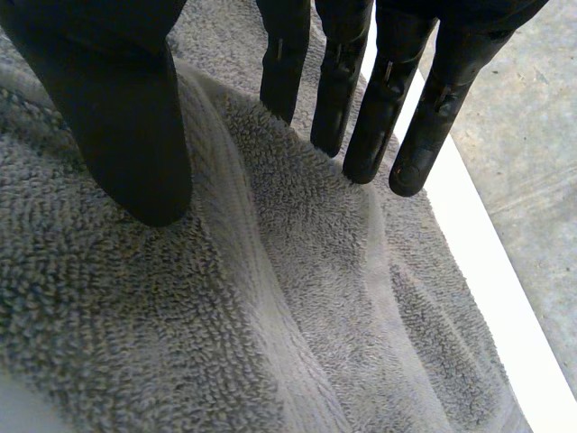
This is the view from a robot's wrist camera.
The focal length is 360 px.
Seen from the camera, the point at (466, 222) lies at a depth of 17.6 in.
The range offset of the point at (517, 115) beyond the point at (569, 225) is 3.0 in.
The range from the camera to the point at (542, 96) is 19.8 in.
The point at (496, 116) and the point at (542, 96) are 2.4 in apart.
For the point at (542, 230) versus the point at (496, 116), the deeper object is the point at (496, 116).
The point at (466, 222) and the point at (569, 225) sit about 5.2 in from each other.
